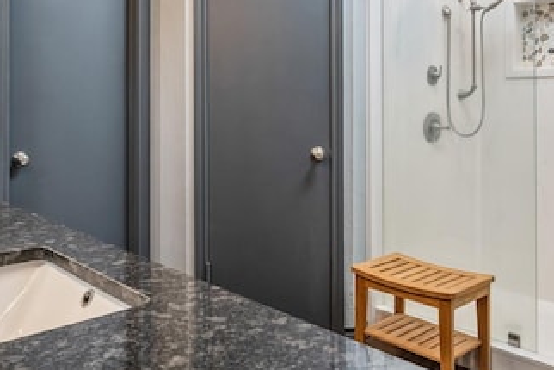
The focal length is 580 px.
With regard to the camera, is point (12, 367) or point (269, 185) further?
point (269, 185)

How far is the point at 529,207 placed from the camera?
248 cm

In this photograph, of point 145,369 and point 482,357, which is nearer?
point 145,369

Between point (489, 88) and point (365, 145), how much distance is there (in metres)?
0.61

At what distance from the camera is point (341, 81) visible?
258 cm

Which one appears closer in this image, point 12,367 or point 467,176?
point 12,367

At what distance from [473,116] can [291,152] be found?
847 millimetres

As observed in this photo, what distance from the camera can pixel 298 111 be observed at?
2629 mm

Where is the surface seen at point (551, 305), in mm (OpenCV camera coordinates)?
(1377, 594, 2961)

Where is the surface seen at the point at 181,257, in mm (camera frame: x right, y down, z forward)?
(-442, 327, 2799)

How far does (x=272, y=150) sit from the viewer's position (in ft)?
8.76

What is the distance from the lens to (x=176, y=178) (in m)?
2.76

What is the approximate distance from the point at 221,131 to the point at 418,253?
107 centimetres

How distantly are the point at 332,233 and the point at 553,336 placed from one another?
104 cm

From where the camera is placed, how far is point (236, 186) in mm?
2693

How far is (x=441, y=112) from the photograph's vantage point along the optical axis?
8.79 ft

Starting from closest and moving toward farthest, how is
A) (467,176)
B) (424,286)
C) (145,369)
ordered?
1. (145,369)
2. (424,286)
3. (467,176)

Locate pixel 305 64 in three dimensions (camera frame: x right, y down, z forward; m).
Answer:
(0.13, -0.55, 2.59)

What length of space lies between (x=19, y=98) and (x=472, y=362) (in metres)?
2.19

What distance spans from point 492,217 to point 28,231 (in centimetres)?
198

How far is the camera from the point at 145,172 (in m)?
2.86

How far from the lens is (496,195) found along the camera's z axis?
257 cm

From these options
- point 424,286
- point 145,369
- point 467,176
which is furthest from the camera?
point 467,176
